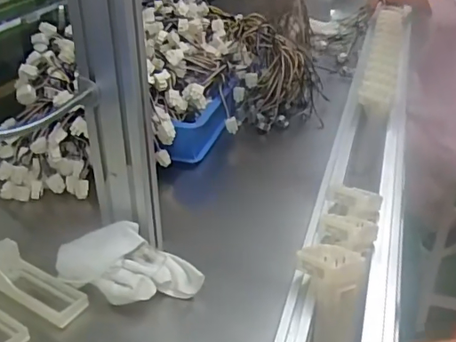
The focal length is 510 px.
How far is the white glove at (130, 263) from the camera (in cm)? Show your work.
Edge pixels: (73, 240), (191, 298)
Actual size ≈ 18.3 cm
Apparent size = √((191 − 73)² + (298 − 240)²) = 131 px
Distance from the camera = focal length × actual size ÷ apparent size = 510 × 18.3 ÷ 131 = 71.2 cm
